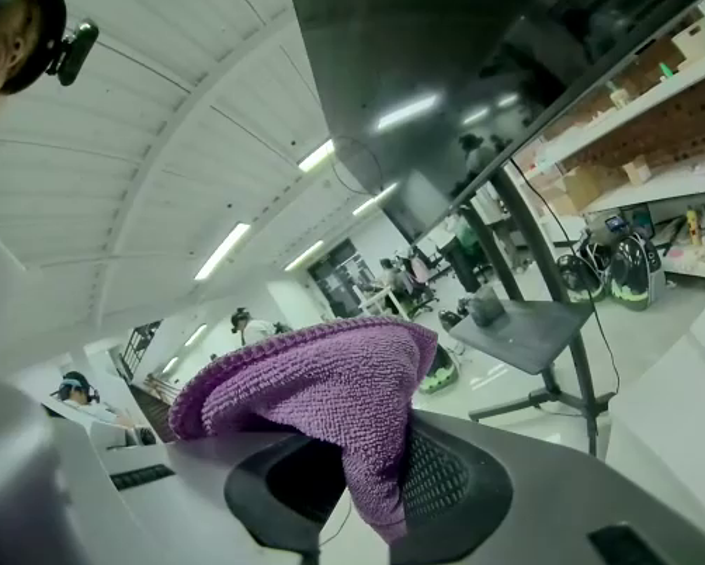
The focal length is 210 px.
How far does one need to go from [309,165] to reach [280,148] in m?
0.441

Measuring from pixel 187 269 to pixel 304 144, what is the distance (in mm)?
2823

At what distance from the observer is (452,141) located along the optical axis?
1.227ft

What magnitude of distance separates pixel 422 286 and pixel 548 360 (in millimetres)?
3407

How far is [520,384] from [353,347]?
140.8 cm

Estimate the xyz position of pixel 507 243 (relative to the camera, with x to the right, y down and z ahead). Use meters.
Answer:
(2.067, -0.561, 2.430)

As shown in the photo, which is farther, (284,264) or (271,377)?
(284,264)

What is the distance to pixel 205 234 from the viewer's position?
2940 mm

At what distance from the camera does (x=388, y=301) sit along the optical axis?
394.3 centimetres

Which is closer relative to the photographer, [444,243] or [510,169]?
[510,169]

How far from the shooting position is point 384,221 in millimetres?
4674

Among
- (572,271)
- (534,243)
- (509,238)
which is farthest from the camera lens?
(509,238)

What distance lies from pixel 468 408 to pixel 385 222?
4.180 metres

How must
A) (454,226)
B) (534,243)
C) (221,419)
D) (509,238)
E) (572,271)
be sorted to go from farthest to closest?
(454,226) > (509,238) > (572,271) > (534,243) > (221,419)

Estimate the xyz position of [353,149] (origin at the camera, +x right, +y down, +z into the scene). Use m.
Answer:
(-0.006, -0.610, 0.908)

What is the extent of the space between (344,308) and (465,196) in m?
4.402

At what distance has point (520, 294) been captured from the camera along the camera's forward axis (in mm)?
650

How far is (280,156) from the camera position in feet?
8.366

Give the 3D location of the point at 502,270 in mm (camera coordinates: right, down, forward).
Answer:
(538, -52, 664)

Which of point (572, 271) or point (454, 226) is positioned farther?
point (454, 226)

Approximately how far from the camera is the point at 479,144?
12.54 inches

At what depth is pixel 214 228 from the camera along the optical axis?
2978mm

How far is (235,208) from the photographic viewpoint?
2913mm
